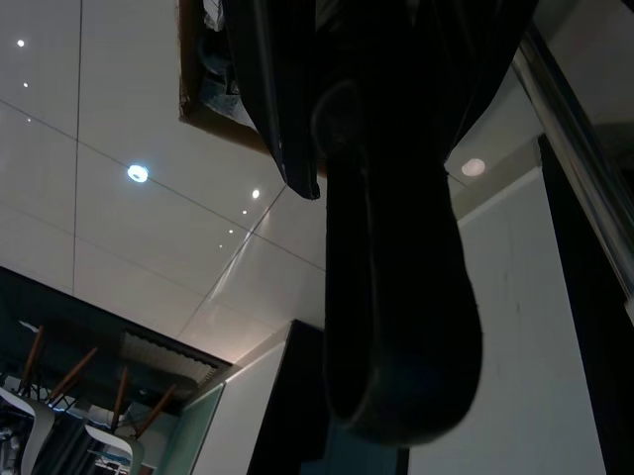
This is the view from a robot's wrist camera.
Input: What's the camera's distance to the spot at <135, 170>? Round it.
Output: about 113 cm
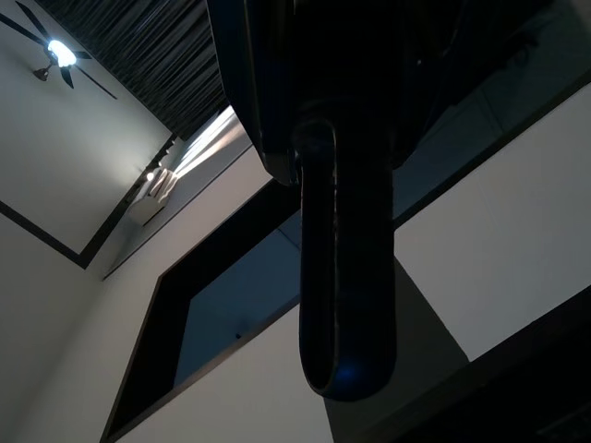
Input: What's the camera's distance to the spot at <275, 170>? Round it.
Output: about 8 cm
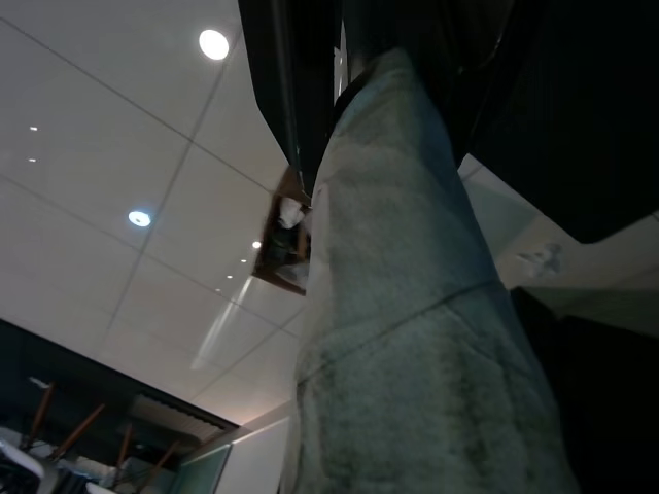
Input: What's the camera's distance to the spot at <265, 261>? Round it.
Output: about 102 cm
